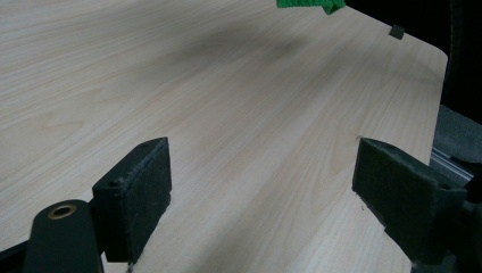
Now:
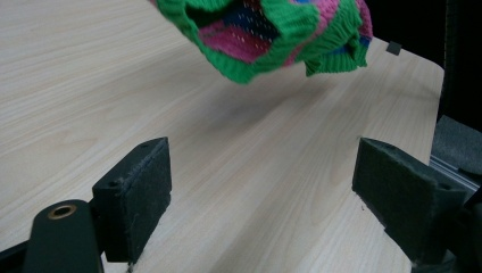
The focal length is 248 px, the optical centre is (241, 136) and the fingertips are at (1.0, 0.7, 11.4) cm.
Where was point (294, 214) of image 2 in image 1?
[294, 203]
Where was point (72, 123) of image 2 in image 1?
[56, 104]
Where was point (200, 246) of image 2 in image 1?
[195, 236]
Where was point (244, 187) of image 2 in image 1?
[242, 174]
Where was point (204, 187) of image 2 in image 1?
[199, 174]
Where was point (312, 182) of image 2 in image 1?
[312, 170]
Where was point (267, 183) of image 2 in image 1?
[266, 170]
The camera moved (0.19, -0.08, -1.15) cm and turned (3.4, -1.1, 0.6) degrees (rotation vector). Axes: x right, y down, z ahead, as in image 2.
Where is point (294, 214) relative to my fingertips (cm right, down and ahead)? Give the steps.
Same point in image 1: (294, 203)
Lens distortion: small
Without the rotation = (294, 203) rotated by (-3.4, 1.1, -0.6) degrees = (301, 219)
Disparity in x = 301 - 294 = 7 px, too small to triangulate
Depth by eye ≈ 17.9 cm
Right of the camera = (x - centre x) × depth / focal length = (294 - 241) × 17.9 / 248 = 3.8 cm
Down from the camera = (y - centre y) × depth / focal length = (214 - 136) × 17.9 / 248 = 5.6 cm
From the fingertips = (right, down, depth) - fingertips = (3.8, 5.6, 17.9) - (1.0, 0.7, 11.4) = (2.8, 4.9, 6.5) cm
Between the fingers? no
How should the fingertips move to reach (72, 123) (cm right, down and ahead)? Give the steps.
Same point in image 1: (56, 104)
Lens distortion: small
Without the rotation = (56, 104) rotated by (-3.4, 1.1, -0.6) degrees = (64, 121)
Disparity in x = 64 - 72 = -8 px, too small to triangulate
Depth by eye ≈ 19.8 cm
Right of the camera ≈ -13.7 cm
Down from the camera ≈ -1.1 cm
From the fingertips = (right, down, depth) - fingertips = (-13.7, -1.1, 19.8) - (1.0, 0.7, 11.4) = (-14.7, -1.8, 8.4) cm
Between the fingers? no
